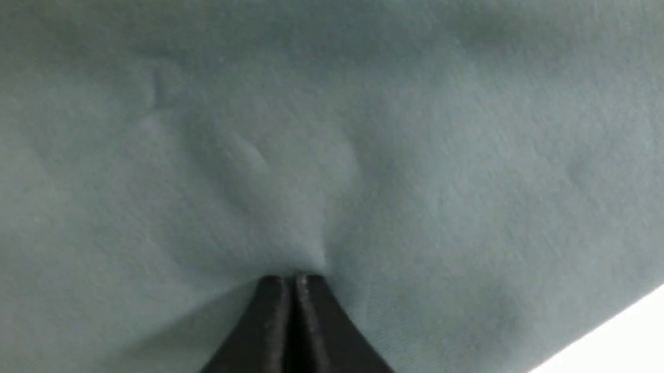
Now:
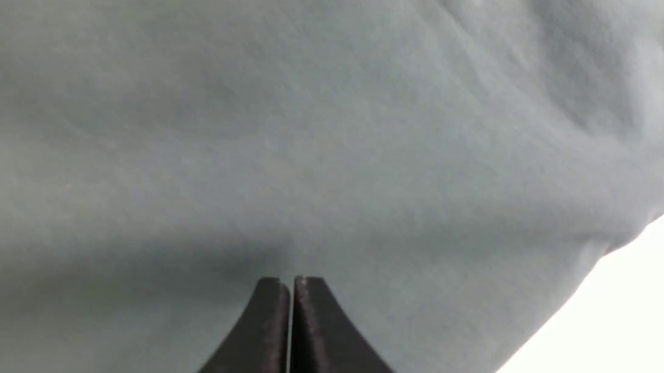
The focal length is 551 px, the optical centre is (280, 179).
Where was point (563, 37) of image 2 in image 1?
out of view
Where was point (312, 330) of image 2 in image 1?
on the gripper
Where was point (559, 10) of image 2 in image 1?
out of view
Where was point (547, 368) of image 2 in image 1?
out of view
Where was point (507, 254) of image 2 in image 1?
out of view
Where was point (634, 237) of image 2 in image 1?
out of view
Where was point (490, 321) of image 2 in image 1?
out of view
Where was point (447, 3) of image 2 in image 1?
out of view
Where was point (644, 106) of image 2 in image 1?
out of view
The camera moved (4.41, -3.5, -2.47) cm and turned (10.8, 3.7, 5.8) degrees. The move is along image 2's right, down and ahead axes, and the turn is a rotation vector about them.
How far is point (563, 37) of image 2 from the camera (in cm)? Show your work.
In image 1: out of view, so can't triangulate
Estimated depth: about 16.5 cm
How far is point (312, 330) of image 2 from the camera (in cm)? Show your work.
In image 1: it moves with the camera, so can't triangulate
Estimated depth: about 9.1 cm
